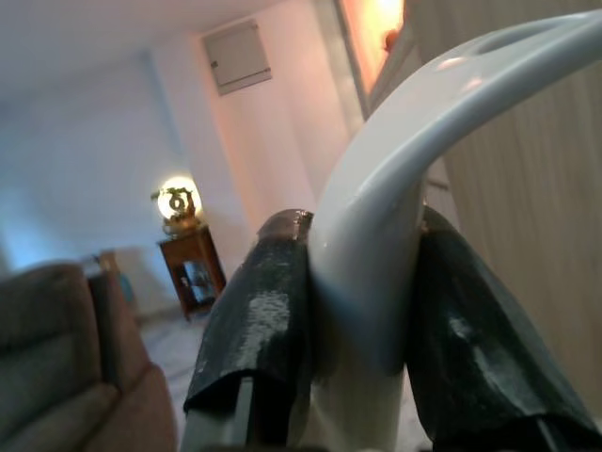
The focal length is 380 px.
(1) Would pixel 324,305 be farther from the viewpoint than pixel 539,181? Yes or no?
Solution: No.
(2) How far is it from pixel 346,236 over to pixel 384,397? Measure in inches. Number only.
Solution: 1.5
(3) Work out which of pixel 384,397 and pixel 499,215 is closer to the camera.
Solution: pixel 384,397
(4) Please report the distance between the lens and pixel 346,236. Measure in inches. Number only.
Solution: 2.4
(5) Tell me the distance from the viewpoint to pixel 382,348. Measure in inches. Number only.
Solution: 2.8
